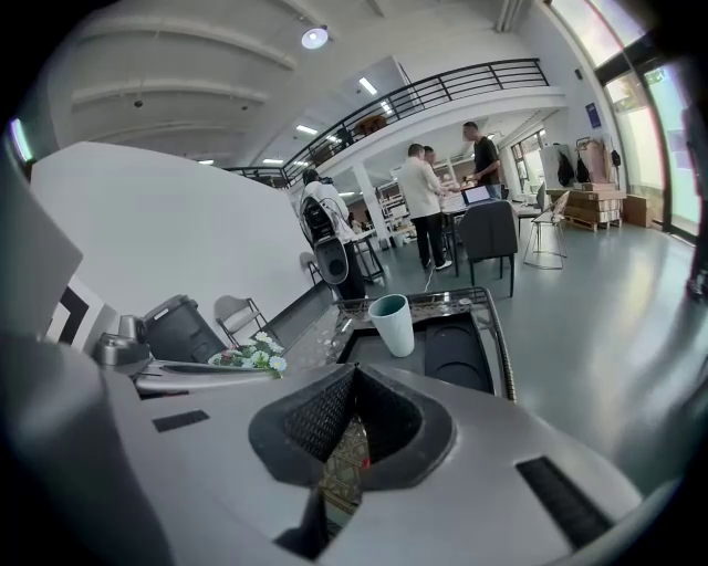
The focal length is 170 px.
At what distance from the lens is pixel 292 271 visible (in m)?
2.815

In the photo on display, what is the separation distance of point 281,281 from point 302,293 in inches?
18.49

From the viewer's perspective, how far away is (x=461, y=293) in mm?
453

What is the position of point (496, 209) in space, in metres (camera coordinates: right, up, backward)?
(0.889, 0.453, -0.819)

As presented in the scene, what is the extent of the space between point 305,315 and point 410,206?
202.8cm

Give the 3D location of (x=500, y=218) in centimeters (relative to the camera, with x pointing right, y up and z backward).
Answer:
(93.1, 40.4, -83.2)

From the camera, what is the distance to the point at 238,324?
1707mm

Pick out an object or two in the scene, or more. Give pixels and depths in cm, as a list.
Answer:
- tray (456, 353): 26.2 cm
- cup (393, 324): 29.1 cm

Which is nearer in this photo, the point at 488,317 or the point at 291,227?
the point at 488,317

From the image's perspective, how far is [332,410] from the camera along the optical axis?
0.074 metres

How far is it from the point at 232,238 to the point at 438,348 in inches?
103.17

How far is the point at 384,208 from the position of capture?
401.4cm

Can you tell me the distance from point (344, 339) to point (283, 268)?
250.3 centimetres

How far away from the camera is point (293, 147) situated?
3.855 metres

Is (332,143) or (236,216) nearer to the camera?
(236,216)

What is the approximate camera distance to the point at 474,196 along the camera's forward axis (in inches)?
59.01

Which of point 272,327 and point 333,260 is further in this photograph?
point 272,327

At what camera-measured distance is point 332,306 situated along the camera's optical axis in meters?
0.723
